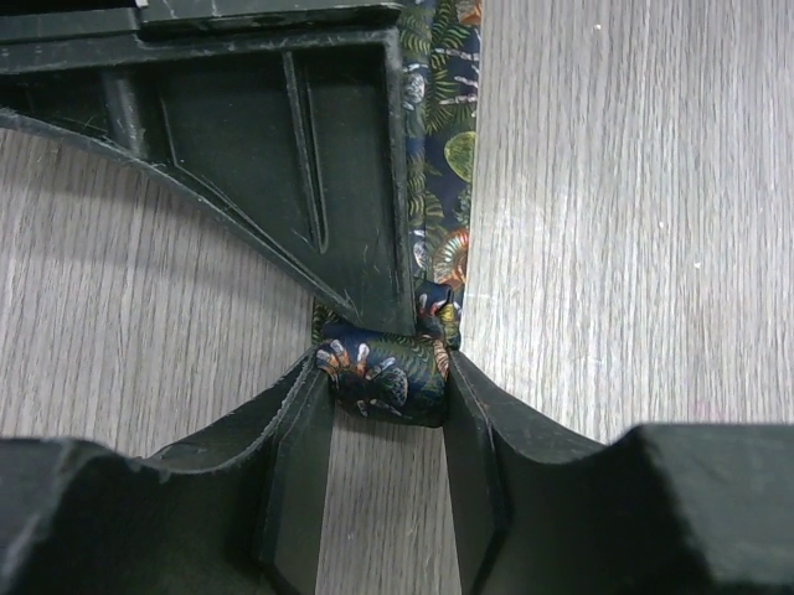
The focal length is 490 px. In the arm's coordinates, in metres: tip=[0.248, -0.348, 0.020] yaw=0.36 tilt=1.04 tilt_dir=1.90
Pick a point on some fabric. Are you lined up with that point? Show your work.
Fabric: at (387, 377)
Going straight down, the gripper lands at: (387, 359)
Gap right in the image ≈ -0.001 m
Gap up in the image ≈ -0.005 m
Image right, in the arm's axes = (cos(yaw), sin(yaw)) = (cos(0.36), sin(0.36)) = (0.936, 0.352)
Image up, in the arm's axes = (-sin(yaw), cos(yaw)) = (-0.352, 0.936)
Move = gap right × image right + gap up × image up = -0.001 × (0.936, 0.352) + (-0.005) × (-0.352, 0.936) = (0.001, -0.005) m
Target = tip + move = (0.248, -0.348) + (0.001, -0.005) = (0.249, -0.353) m
Distance to move = √(0.001² + (-0.005)²) = 0.005 m
Lined up (within 0.02 m)? 0.005 < 0.02, so yes
